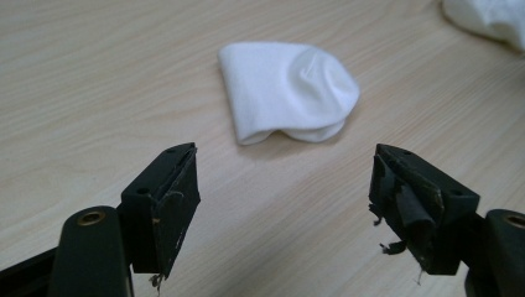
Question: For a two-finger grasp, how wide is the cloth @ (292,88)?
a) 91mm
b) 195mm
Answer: a)

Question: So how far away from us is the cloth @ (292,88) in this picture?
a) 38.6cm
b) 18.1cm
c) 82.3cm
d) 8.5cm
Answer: b)

